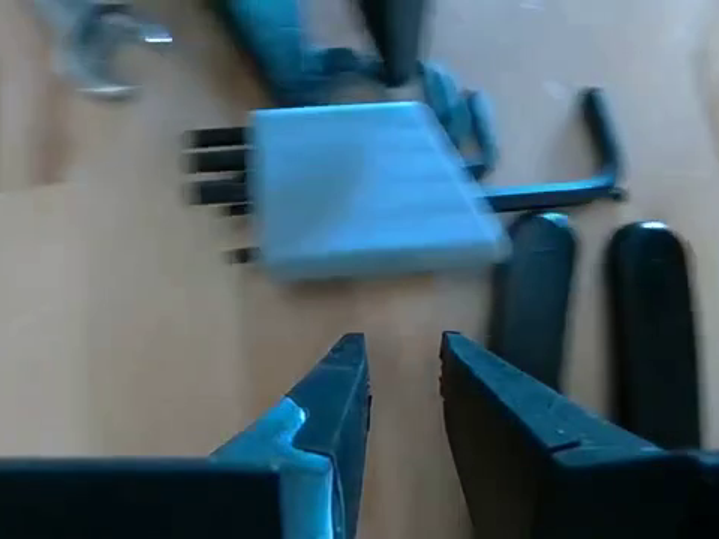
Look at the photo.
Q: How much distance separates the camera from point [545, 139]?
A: 5.2 inches
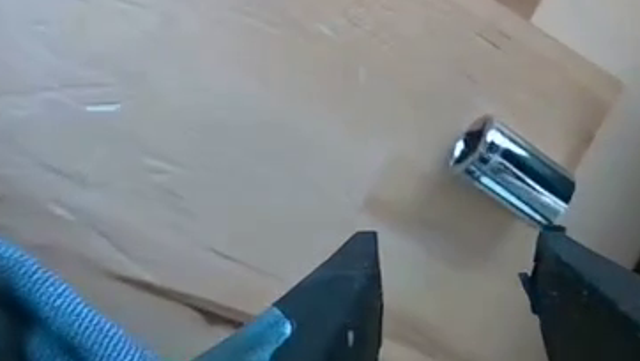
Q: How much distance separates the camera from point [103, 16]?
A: 5.0 inches
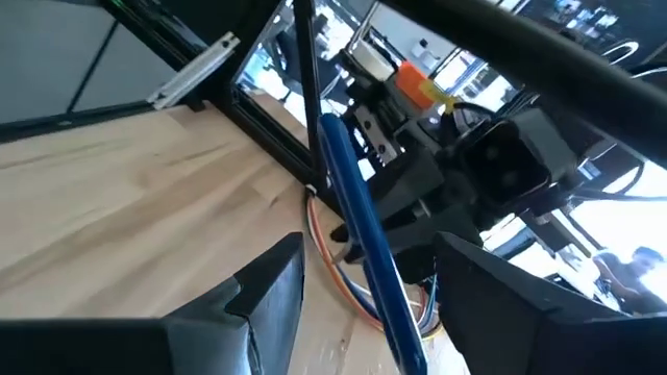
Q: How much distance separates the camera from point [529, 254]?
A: 86.1 inches
